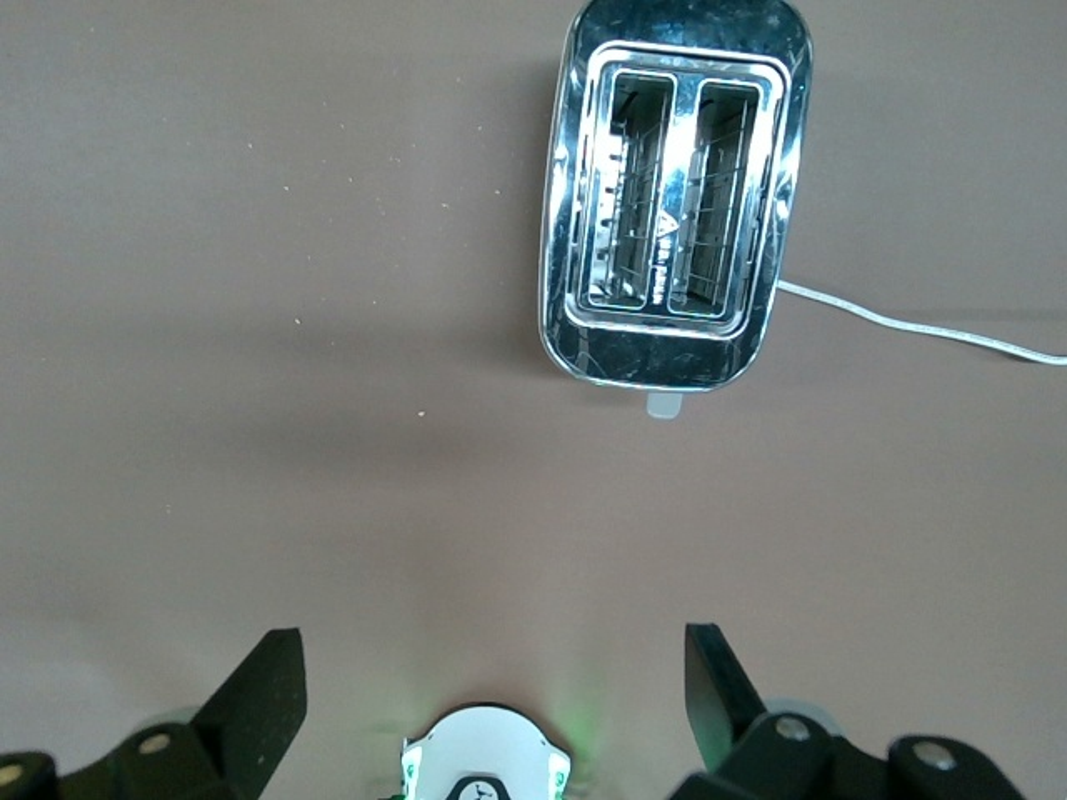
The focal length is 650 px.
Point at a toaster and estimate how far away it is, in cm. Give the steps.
Pixel: (676, 192)
Edges: (547, 171), (791, 208)
Size in pixels = √((791 − 547)² + (208 − 171)²) = 247 px
True size ≈ 15.5 cm
Distance = focal length × true size ÷ size in pixels = 650 × 15.5 ÷ 247 = 40.8 cm
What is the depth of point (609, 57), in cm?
37.9
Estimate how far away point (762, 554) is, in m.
0.66
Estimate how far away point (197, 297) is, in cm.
59.5
